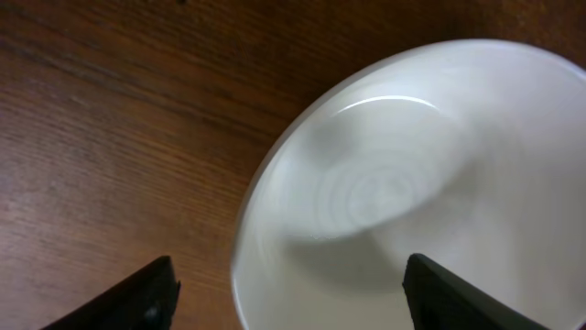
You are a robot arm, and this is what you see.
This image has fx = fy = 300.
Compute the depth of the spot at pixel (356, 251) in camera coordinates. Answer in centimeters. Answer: 13.9
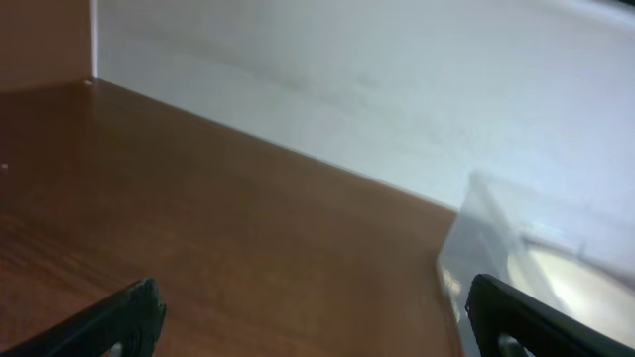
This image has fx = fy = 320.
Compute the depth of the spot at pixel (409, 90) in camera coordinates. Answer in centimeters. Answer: 54.4
